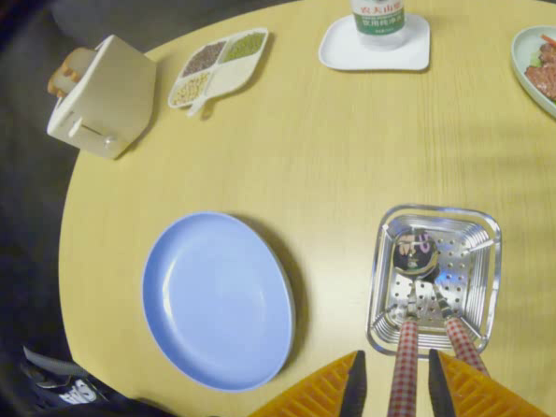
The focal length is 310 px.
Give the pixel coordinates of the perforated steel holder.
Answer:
[435, 276]

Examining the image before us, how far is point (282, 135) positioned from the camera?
1.160ft

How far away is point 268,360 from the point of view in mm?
269

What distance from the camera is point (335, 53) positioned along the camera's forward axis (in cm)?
35.8

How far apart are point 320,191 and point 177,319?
244 mm

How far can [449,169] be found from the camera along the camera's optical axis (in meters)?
0.261

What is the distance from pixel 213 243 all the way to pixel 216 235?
0.011m

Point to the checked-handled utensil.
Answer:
[402,393]

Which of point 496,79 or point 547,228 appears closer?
point 547,228

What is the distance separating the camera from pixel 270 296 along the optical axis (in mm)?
293

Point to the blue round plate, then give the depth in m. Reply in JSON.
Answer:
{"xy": [216, 299], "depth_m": 0.325}

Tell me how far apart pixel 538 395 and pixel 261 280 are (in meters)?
0.311

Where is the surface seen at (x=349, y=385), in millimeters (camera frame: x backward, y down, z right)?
(-97, 77, 21)

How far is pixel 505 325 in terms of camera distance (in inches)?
7.72

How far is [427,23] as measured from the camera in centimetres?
31.6

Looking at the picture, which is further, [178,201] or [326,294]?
[178,201]

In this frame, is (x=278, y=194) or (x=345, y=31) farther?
(x=345, y=31)

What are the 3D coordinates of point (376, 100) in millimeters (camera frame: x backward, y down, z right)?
(-318, -143, 100)

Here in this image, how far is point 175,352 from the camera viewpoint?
12.55 inches

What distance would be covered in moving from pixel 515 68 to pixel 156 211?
0.493 metres
